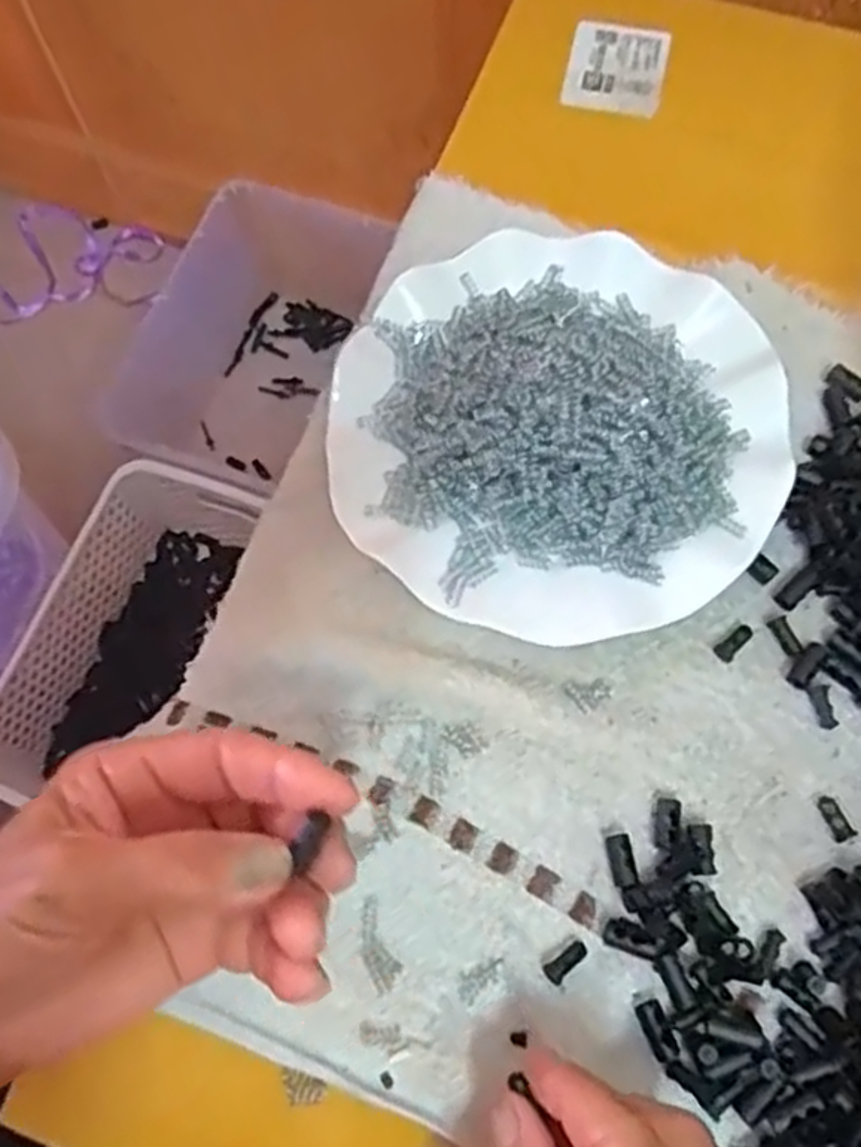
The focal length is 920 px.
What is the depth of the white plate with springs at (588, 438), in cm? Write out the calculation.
Endpoints: (325, 447), (793, 447)
Physical span: about 19.0 cm
Apparent span = 793 - 325 = 468 px
Distance from the camera = focal length * physical span / apparent span = 920 * 19.0 / 468 = 37.4 cm
